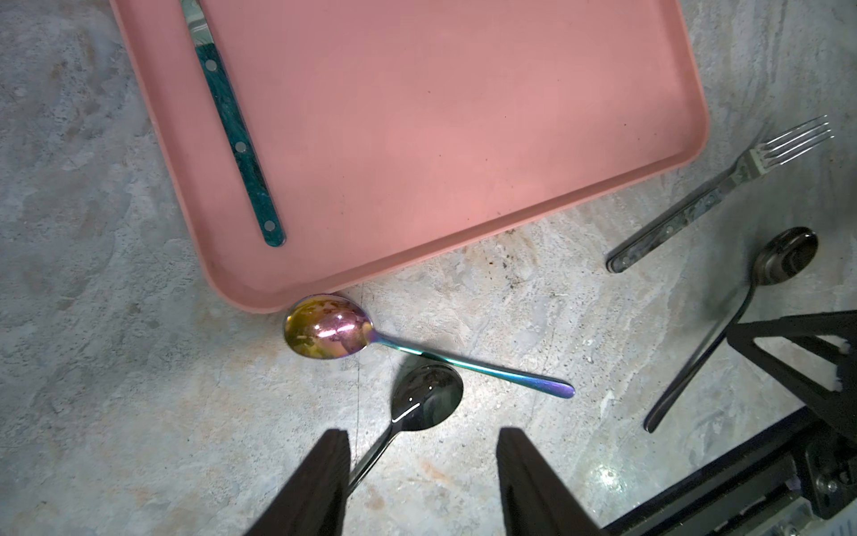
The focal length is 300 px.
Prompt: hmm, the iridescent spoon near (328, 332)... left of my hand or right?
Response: Left

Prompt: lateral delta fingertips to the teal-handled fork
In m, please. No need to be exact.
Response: Left by 0.11 m

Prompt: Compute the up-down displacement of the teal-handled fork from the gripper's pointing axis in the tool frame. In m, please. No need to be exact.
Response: Up by 0.08 m

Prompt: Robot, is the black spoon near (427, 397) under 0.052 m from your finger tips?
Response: No

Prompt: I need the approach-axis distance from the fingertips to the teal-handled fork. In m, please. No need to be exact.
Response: 0.14 m

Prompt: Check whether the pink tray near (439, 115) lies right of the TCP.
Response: Yes

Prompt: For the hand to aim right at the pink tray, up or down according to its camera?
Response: Up

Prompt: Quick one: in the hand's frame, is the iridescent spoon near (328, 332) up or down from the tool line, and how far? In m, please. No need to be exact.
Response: Down by 0.02 m

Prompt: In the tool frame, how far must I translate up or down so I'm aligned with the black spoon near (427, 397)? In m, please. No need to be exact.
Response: Down by 0.06 m

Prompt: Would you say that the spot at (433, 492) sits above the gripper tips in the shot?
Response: No

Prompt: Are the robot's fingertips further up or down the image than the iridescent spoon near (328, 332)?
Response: Down

